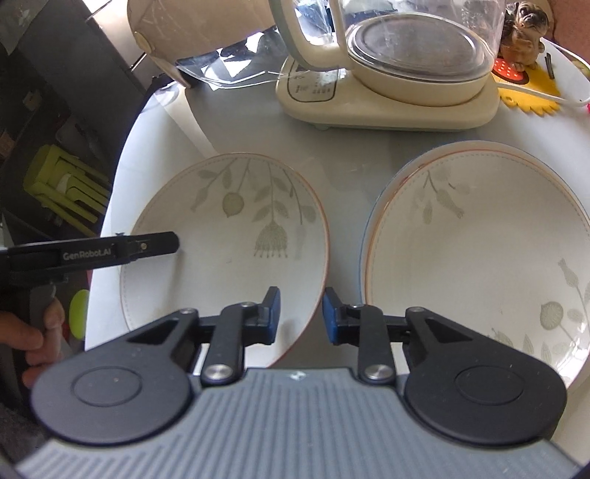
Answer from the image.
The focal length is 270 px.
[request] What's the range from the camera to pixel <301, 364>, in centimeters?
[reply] 18.1cm
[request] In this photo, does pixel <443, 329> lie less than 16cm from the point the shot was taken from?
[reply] yep
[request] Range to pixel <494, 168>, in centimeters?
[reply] 17.0cm
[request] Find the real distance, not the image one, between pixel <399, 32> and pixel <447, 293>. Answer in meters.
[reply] 0.239m
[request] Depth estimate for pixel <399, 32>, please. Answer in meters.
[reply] 0.203m
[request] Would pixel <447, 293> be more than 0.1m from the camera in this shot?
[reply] yep
